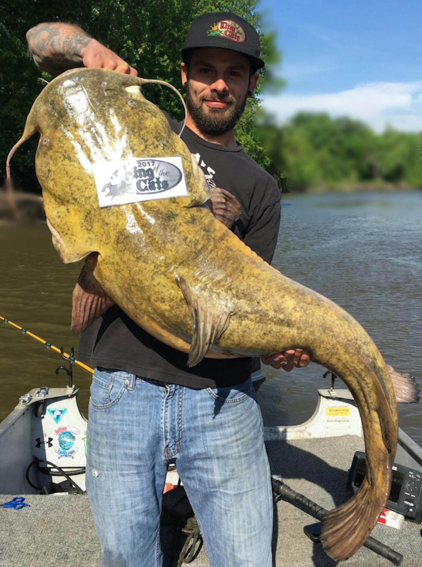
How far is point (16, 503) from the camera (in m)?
3.05
